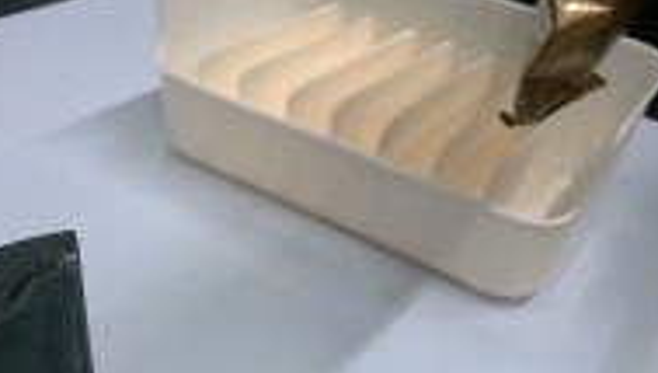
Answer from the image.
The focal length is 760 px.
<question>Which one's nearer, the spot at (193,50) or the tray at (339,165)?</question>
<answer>The tray at (339,165) is nearer.</answer>
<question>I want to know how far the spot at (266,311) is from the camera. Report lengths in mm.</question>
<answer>It's 312 millimeters away.</answer>
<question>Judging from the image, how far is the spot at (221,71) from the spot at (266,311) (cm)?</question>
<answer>Somewhere around 12.9 centimeters.</answer>
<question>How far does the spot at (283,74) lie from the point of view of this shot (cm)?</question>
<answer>37.7 centimeters.</answer>
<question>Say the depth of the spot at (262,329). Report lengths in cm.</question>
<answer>That's 30.2 centimeters.</answer>
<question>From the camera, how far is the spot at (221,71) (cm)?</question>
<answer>Estimated at 37.8 centimeters.</answer>
